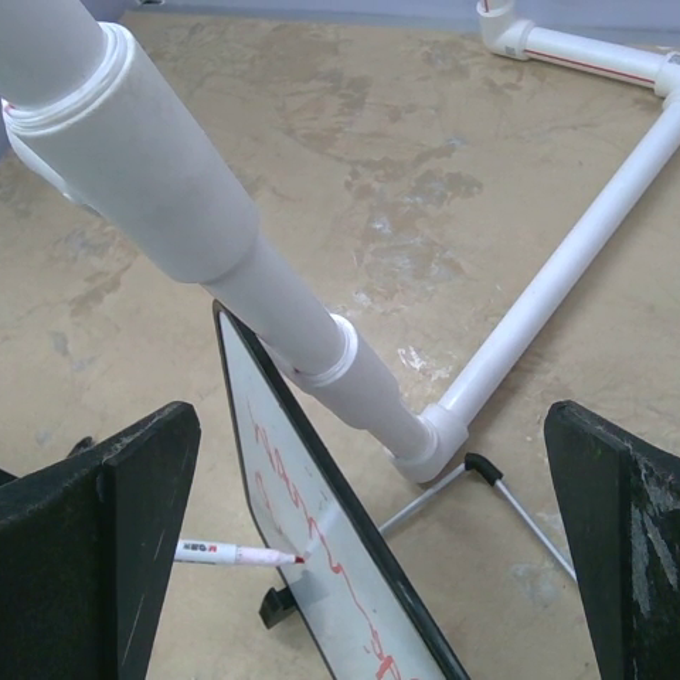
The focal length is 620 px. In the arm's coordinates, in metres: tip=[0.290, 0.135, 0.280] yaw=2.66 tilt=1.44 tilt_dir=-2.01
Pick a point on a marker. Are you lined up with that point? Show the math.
Marker: at (201, 548)
Going straight down, the gripper lands at: (508, 646)
Offset right in the image ≈ -0.119 m
Offset up in the image ≈ 0.023 m
Image right, in the arm's axes = (cos(yaw), sin(yaw)) = (cos(2.66), sin(2.66)) = (-0.886, 0.463)
Image up, in the arm's axes = (-sin(yaw), cos(yaw)) = (-0.463, -0.886)
Move = offset right × image right + offset up × image up = -0.119 × (-0.886, 0.463) + 0.023 × (-0.463, -0.886) = (0.095, -0.075) m
Goal = tip + move = (0.290, 0.135) + (0.095, -0.075) = (0.385, 0.060) m
Length of the move = √(0.095² + (-0.075)²) = 0.121 m
Lined up (within 0.02 m)? 0.121 ≥ 0.02, so no
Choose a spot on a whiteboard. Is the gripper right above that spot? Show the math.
Whiteboard: at (398, 652)
Going straight down, the gripper lands at: (508, 646)
Offset right in the image ≈ -0.017 m
Offset up in the image ≈ -0.030 m
Image right, in the arm's axes = (cos(yaw), sin(yaw)) = (cos(2.66), sin(2.66)) = (-0.886, 0.463)
Image up, in the arm's axes = (-sin(yaw), cos(yaw)) = (-0.463, -0.886)
Move = offset right × image right + offset up × image up = -0.017 × (-0.886, 0.463) + (-0.030) × (-0.463, -0.886) = (0.029, 0.019) m
Goal = tip + move = (0.290, 0.135) + (0.029, 0.019) = (0.319, 0.154) m
Length of the move = √(0.029² + 0.019²) = 0.035 m
Lined up (within 0.02 m)? 0.035 ≥ 0.02, so no
